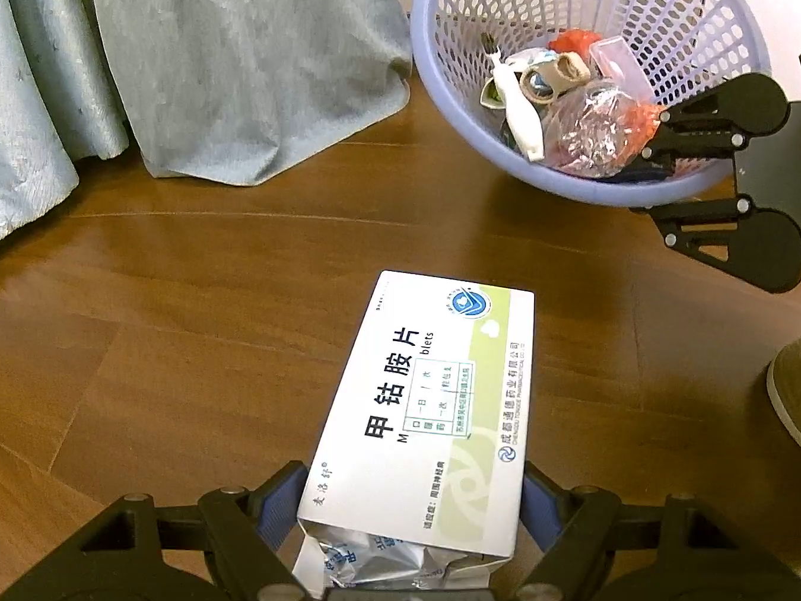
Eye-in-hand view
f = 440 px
Judging by the image, how wide do you think the white box is? Round it.
6 cm

In this picture, how far from the camera is the basket? Round it.
22 cm

